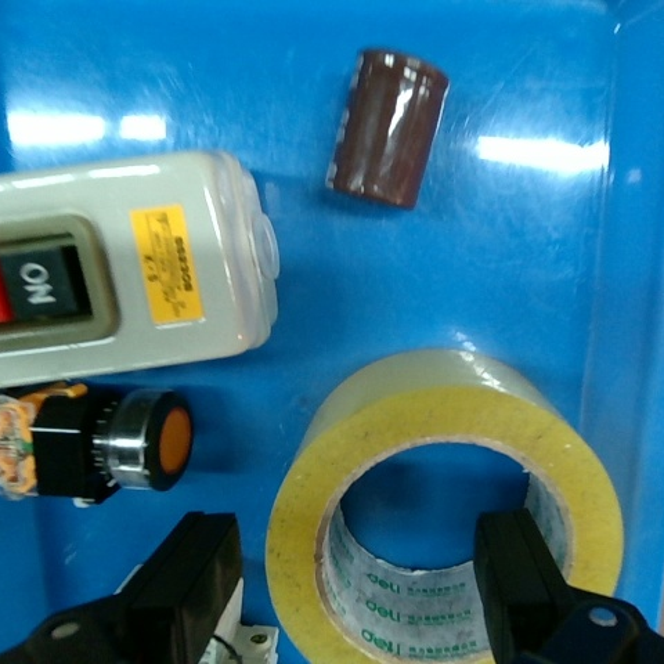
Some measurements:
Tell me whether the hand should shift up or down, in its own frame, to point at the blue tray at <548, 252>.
up
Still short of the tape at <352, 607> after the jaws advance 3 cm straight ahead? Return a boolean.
False
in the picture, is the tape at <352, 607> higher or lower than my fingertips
Lower
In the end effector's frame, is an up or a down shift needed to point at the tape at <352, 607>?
down
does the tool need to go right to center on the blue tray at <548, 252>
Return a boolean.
True
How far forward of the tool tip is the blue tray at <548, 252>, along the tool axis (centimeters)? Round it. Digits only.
3
